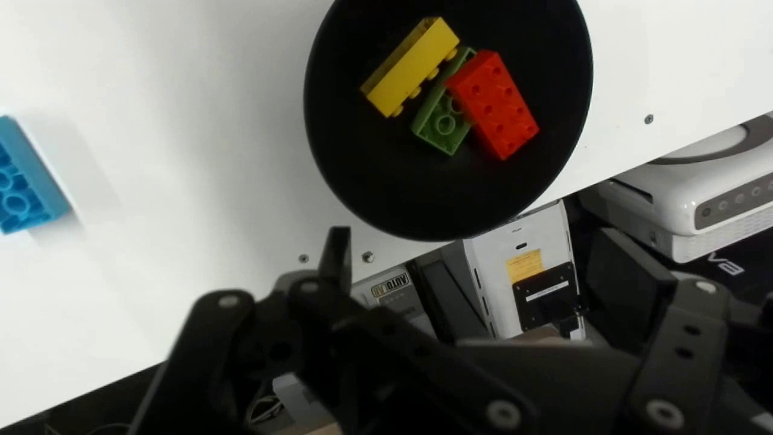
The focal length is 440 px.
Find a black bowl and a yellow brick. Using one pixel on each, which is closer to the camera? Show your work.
Black bowl: pixel (427, 195), depth ≈ 31.3 cm
Yellow brick: pixel (425, 47), depth ≈ 27.3 cm
Depths: 27.3 < 31.3
Closer to the camera: yellow brick
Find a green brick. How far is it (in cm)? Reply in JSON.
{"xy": [438, 125], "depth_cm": 30.5}
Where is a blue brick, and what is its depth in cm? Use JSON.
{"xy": [33, 201], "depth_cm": 27.6}
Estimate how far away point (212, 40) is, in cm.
27.7
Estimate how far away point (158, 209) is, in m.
0.309
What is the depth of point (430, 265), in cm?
113.9
